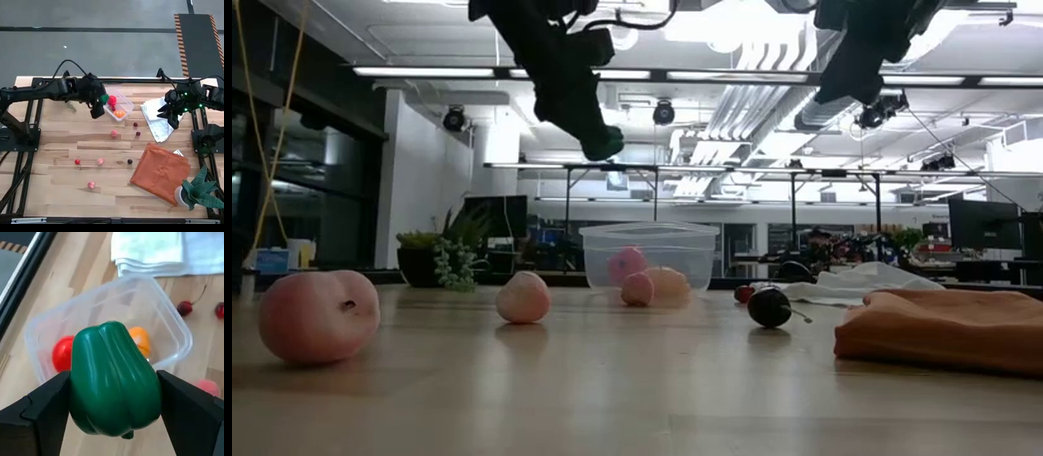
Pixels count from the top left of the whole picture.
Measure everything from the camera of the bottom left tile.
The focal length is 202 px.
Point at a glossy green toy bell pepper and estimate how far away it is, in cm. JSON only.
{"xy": [113, 379], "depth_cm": 8.6}
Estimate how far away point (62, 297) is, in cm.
35.1
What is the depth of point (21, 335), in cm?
33.6
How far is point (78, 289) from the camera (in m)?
0.352
